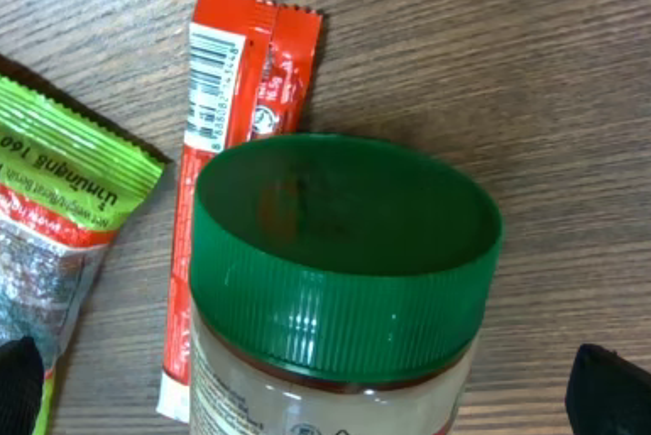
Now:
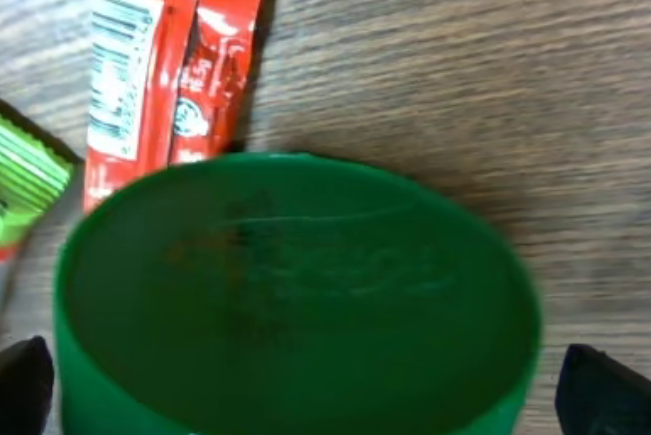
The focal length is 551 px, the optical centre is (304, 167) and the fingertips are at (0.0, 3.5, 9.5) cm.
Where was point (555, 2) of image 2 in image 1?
[522, 27]
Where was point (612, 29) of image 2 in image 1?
[559, 43]
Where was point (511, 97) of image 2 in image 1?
[495, 92]
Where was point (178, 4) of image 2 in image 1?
[257, 38]
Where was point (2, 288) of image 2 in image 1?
[96, 271]
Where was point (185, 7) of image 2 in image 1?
[262, 40]
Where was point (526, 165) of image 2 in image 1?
[509, 138]
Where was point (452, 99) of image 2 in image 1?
[455, 95]
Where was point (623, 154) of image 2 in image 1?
[573, 127]
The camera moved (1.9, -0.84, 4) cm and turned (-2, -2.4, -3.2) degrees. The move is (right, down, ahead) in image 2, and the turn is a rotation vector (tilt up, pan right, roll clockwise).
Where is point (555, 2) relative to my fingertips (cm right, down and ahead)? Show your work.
Match in image 1: (522, 27)
Lens distortion: small
With the camera's turn undone = (522, 27) rotated by (2, 2.4, 3.2) degrees = (560, 17)
Disparity in y = 17 − 2 = 15 px
Pixels from centre = 17 − 167 = -150 px
Depth = (focal length × move down − pixels from centre × move ahead) ÷ disparity = (551 × (-0.84) − (-150) × 4) ÷ 15 = (-462.84 − (-600)) ÷ 15 = 137.16 ÷ 15 = 9.1 cm
Right of the camera = (x − centre x) × depth ÷ focal length = (555 − 304) × 9.1 ÷ 551 = 4.1 cm
Down from the camera = (y − centre y) × depth ÷ focal length = (2 − 167) × 9.1 ÷ 551 = -2.7 cm
From the fingertips = (right, down, depth) − fingertips = (4.1, -2.7, 9.1) − (0.0, 3.5, 9.5) = (4.1, -6.2, -0.4) cm
Is that point where the fingertips would close? no
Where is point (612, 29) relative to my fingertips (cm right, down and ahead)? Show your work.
Match in image 1: (559, 43)
Lens distortion: small
With the camera's turn undone = (559, 43) rotated by (2, 2.4, 3.2) degrees = (597, 35)
Disparity in x = 597 − 612 = -15 px
Pixels from centre = 597 − 304 = 293 px
Depth = (focal length × move right − pixels from centre × move ahead) ÷ disparity = (551 × 1.9 − 293 × 4) ÷ (-15) = (1046.9 − 1172) ÷ (-15) = -125.1 ÷ (-15) = 8.3 cm
Right of the camera = (x − centre x) × depth ÷ focal length = (612 − 304) × 8.3 ÷ 551 = 4.6 cm
Down from the camera = (y − centre y) × depth ÷ focal length = (29 − 167) × 8.3 ÷ 551 = -2.1 cm
From the fingertips = (right, down, depth) − fingertips = (4.6, -2.1, 8.3) − (0.0, 3.5, 9.5) = (4.6, -5.6, -1.2) cm
Is that point where the fingertips would close? no
